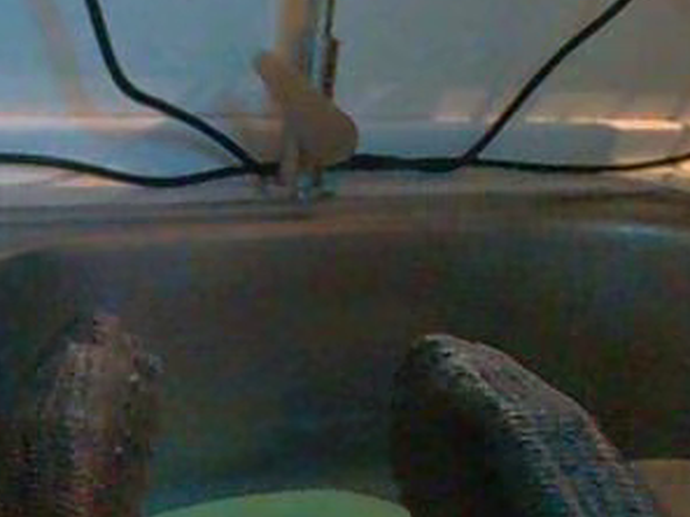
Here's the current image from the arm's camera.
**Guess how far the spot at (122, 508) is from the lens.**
72 millimetres

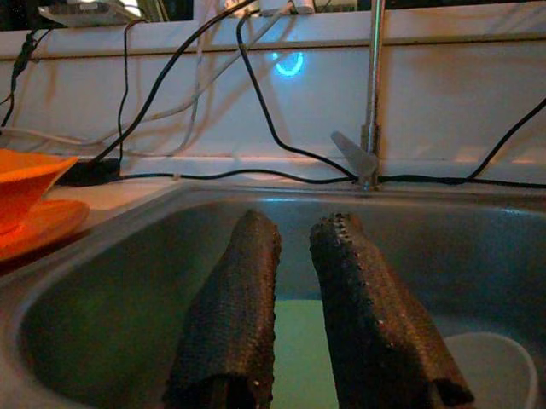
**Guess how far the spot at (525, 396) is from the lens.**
211 millimetres

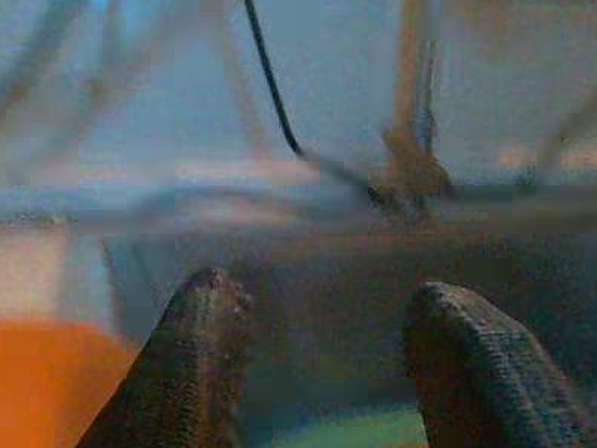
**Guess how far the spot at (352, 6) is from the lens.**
521 millimetres

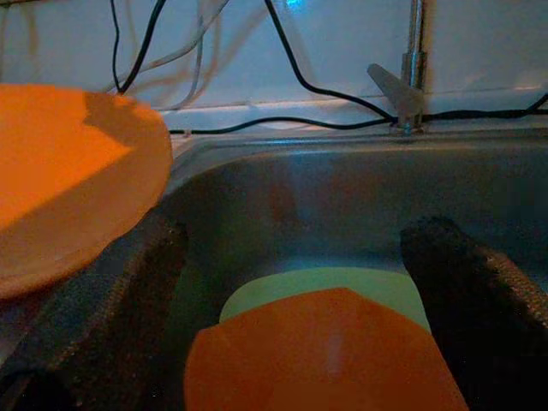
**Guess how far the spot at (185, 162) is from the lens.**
380 millimetres

